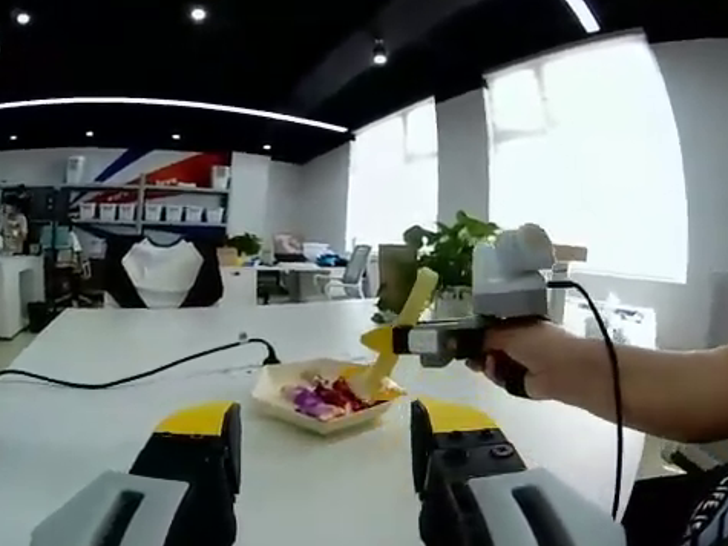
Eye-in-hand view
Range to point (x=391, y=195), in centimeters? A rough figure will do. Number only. 374
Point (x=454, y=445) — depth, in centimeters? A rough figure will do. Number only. 8
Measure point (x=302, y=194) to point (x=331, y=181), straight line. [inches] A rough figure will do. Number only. 39
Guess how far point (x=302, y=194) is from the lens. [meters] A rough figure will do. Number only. 5.58
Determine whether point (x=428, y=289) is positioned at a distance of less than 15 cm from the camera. no
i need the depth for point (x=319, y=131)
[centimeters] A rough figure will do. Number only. 463
